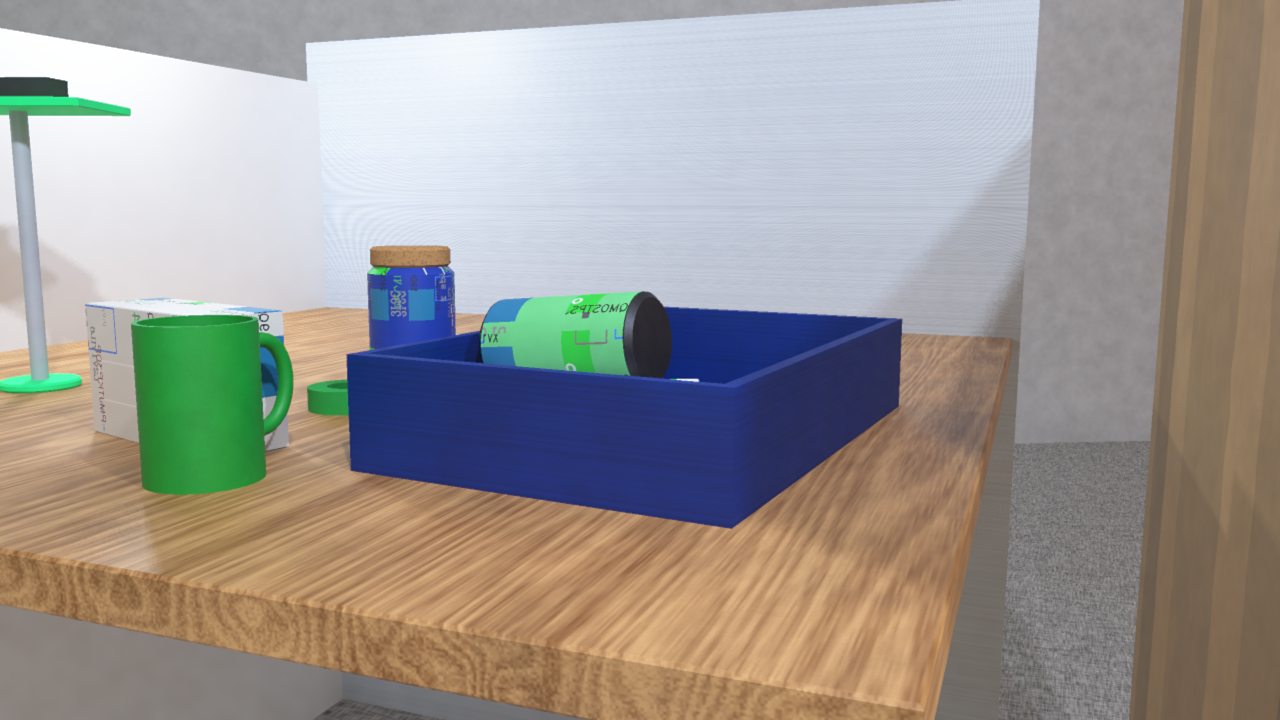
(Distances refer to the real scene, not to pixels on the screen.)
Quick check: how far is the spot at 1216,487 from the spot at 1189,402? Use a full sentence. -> The 3D distance between the spot at 1216,487 and the spot at 1189,402 comes to 0.194m.
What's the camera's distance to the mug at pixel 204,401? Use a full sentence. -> The range from the camera to the mug at pixel 204,401 is 0.597m.
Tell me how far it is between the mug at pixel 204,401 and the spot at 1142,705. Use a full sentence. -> The mug at pixel 204,401 and the spot at 1142,705 are 1.134m apart.
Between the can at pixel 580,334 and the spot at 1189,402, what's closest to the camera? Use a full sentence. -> The nearer to the camera, of the can at pixel 580,334 and the spot at 1189,402, is the can at pixel 580,334.
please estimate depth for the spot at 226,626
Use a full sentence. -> From where the picture was taken, the spot at 226,626 is about 0.458m away.
